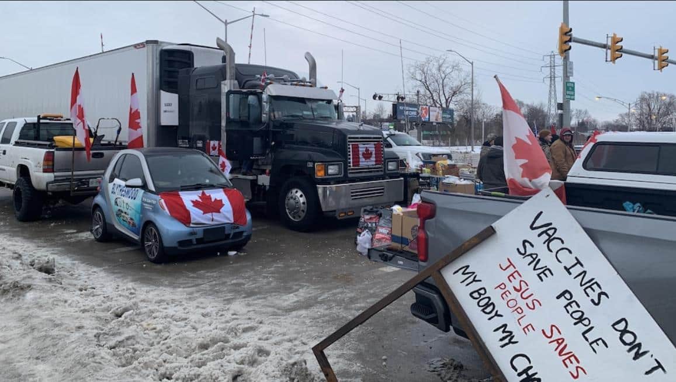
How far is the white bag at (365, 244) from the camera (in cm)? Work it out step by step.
Edge pixels: (365, 229), (363, 255)
True size ~ 39.0 cm
Apparent size = sqrt((365 - 363)**2 + (255 - 229)**2) = 26 px
Focal length ~ 560 px
Distance from the camera = focal length * true size / apparent size = 560 * 39.0 / 26 = 840.0 cm
